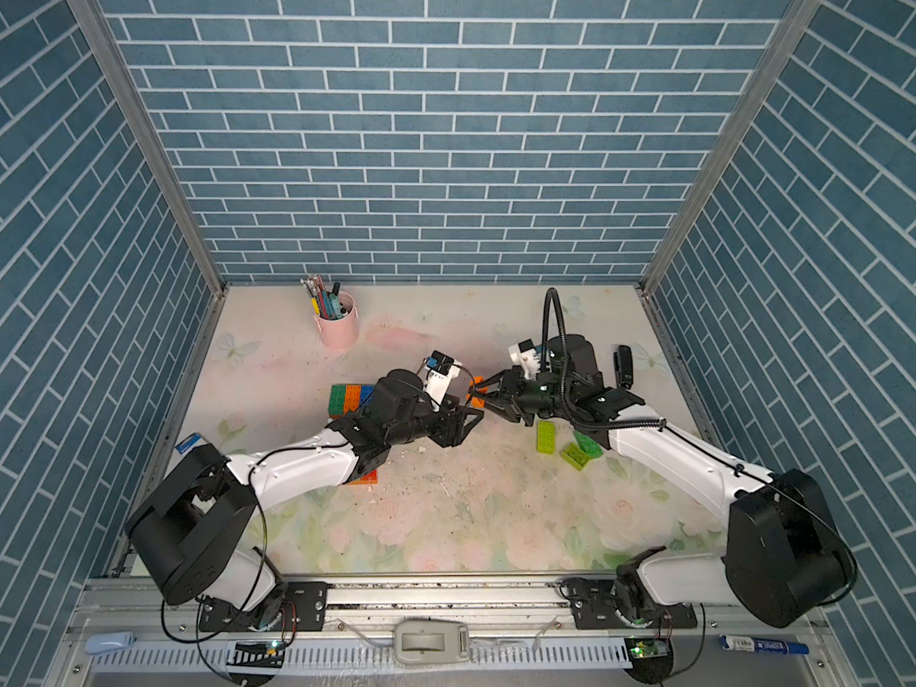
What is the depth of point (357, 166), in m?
0.998
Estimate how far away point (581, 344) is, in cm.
67.4
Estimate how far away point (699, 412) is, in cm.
105.3
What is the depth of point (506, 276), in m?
1.265
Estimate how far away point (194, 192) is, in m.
1.054
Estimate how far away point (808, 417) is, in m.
0.766
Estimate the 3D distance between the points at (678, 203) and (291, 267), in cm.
98.9
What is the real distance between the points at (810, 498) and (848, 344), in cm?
40.8
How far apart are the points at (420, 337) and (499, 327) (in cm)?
20.3
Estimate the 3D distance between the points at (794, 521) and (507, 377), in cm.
39.8
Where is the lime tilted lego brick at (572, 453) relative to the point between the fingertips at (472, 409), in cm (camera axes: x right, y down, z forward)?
21.2, 10.7, 9.5
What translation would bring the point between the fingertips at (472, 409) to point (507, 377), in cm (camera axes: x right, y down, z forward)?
5.3, -6.2, -4.9
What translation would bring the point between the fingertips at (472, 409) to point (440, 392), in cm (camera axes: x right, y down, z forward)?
-6.3, -4.2, -7.6
